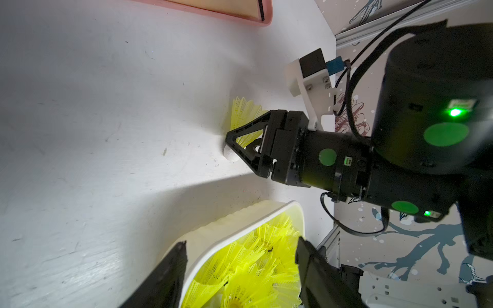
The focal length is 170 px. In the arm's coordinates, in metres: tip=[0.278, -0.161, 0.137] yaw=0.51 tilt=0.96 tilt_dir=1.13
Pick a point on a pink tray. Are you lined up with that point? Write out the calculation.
Pink tray: at (259, 22)
Spot straight below the gripper: (154, 207)
Offset right in the picture: about 0.159 m
Offset up in the picture: about 0.258 m
Picture right, in the arm's axes = (cos(yaw), sin(yaw)) = (cos(0.51), sin(0.51)) = (0.873, 0.488)
Picture up, in the arm's axes = (-sin(yaw), cos(yaw)) = (-0.488, 0.873)
Move = offset right * picture right + offset up * picture up = 0.159 * (0.873, 0.488) + 0.258 * (-0.488, 0.873) = (0.013, 0.303) m
Target = tip + move = (0.278, -0.161) + (0.013, 0.303) = (0.291, 0.142) m
Length of the move = sqrt(0.013^2 + 0.303^2) = 0.303 m
Lined up (within 0.02 m)? 0.303 >= 0.02, so no
